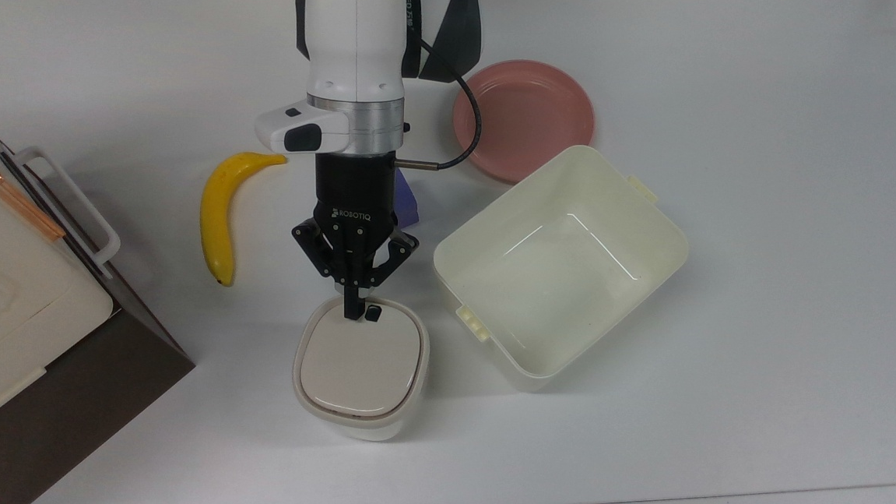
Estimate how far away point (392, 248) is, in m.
0.666
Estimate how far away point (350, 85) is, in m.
0.590
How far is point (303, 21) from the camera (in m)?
0.635
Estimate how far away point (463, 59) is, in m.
0.688
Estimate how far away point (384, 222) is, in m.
0.657
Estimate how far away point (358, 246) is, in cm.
66.6
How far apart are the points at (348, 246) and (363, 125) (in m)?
0.133
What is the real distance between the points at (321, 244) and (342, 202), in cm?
8.3
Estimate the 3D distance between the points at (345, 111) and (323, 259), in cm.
16.6
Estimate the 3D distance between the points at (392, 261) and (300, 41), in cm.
22.3
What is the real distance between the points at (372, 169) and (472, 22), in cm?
17.8
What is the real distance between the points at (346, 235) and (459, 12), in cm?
24.0
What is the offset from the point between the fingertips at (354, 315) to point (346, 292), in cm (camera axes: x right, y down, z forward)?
-0.5, -2.5, -2.0
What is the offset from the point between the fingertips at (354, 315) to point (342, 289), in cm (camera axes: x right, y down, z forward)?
-0.9, -2.8, -1.4
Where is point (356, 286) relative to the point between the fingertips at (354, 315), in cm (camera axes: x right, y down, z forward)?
0.6, -3.2, -2.7
